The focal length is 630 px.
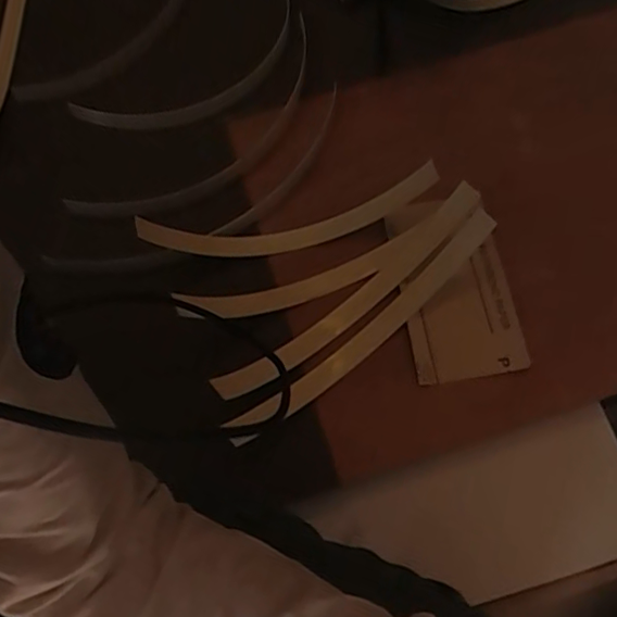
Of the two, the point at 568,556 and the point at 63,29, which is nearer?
the point at 568,556

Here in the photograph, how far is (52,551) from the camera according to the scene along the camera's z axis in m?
0.308

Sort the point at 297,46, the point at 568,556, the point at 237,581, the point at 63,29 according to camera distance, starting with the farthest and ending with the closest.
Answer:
the point at 63,29
the point at 297,46
the point at 568,556
the point at 237,581

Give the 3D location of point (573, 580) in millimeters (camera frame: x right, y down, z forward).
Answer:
(225, 232, 538)

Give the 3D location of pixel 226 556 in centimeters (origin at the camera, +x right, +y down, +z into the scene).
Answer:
(-4.3, 13.2, 33.5)

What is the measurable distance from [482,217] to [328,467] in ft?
0.848

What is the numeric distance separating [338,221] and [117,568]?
38.1cm

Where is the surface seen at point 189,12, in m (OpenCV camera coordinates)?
(-0.192, -0.479, 1.024)

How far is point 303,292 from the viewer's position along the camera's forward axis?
59.4 cm

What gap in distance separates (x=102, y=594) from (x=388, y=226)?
402mm

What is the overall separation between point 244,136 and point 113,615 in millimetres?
510

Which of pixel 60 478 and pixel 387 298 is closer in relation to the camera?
pixel 60 478

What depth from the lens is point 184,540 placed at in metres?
0.337

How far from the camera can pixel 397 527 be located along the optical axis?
0.549 m

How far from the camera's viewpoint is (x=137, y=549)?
0.334 meters

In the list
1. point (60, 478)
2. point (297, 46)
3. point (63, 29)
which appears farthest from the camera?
point (63, 29)

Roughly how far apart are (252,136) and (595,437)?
46.0cm

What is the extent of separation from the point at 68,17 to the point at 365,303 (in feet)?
2.949

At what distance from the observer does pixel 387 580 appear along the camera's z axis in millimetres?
394

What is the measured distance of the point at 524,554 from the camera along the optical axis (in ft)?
1.759

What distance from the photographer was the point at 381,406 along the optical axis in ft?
1.859

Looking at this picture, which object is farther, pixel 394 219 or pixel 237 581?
pixel 394 219

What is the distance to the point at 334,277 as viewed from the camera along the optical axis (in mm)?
602
